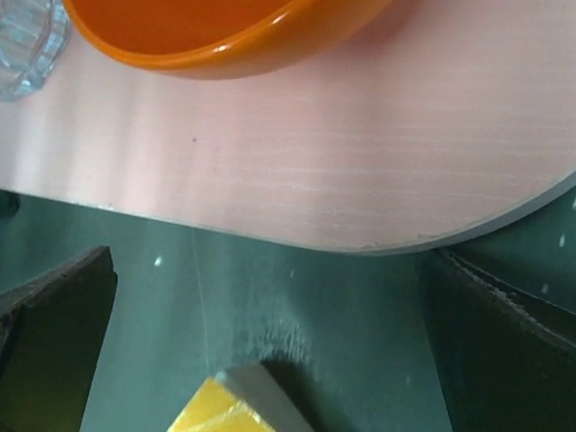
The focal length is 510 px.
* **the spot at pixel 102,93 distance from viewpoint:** 203 mm
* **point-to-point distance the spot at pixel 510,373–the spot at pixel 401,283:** 62 mm
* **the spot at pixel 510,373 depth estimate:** 96 mm
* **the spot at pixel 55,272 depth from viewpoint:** 120 mm
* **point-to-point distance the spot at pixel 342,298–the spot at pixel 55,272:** 88 mm
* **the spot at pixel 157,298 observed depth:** 209 mm
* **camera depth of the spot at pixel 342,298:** 167 mm
